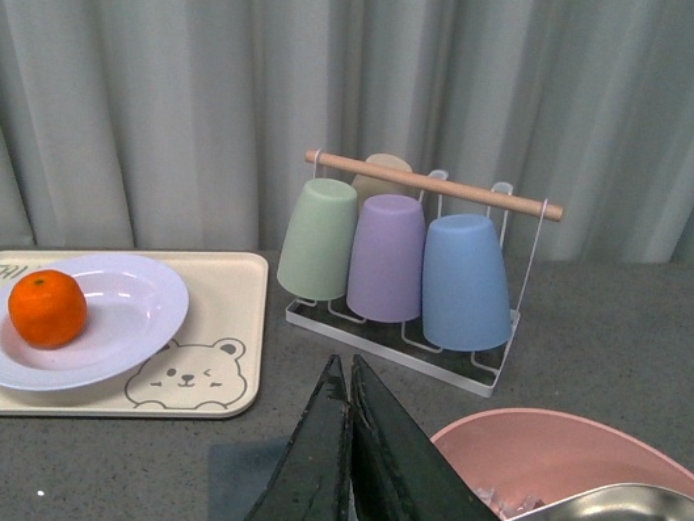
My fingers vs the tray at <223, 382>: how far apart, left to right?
Left 0.073 m.
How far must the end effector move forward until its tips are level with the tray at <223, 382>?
0.300 m.
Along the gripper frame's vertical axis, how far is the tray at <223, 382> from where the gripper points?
Down 0.296 m.
